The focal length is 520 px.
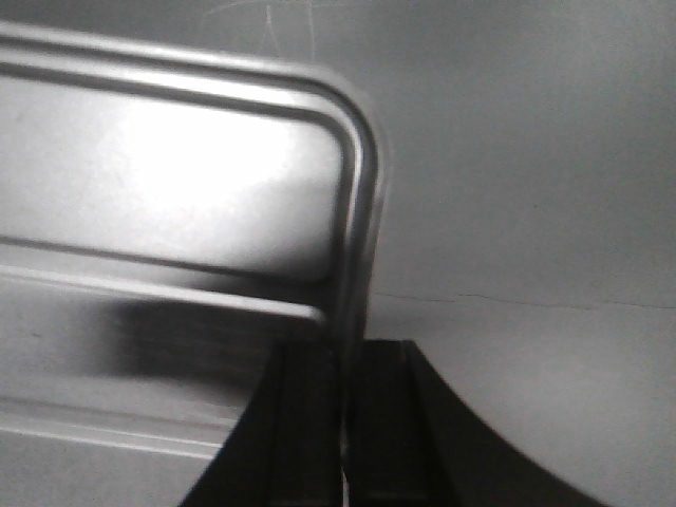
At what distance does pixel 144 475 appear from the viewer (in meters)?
0.16

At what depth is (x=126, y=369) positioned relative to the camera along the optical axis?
0.13 metres

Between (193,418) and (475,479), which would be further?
(193,418)

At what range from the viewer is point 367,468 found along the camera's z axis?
0.08 meters

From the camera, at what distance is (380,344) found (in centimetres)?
11.0

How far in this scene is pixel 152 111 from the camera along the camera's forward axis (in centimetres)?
12.2

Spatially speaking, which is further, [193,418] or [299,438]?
[193,418]

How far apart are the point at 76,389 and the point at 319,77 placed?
0.335 ft

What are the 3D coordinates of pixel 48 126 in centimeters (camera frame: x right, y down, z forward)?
(-6.8, -2.6, 12.2)

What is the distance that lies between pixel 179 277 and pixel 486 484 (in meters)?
0.09

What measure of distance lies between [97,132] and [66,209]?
0.067ft

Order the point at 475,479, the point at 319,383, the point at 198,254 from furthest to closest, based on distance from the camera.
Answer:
the point at 198,254 > the point at 319,383 > the point at 475,479

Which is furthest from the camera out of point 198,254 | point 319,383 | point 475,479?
point 198,254

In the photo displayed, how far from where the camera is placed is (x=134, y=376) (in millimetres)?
134

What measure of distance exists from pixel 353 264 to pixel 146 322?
0.174ft

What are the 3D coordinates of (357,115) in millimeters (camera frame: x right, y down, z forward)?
(4, -27, 115)

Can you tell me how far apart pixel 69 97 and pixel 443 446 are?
0.11m

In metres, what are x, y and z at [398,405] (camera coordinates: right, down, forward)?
(0.011, 0.030, 0.092)

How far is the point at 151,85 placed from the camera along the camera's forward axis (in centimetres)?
11.5

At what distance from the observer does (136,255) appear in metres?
0.13

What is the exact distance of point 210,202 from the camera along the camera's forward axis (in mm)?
126
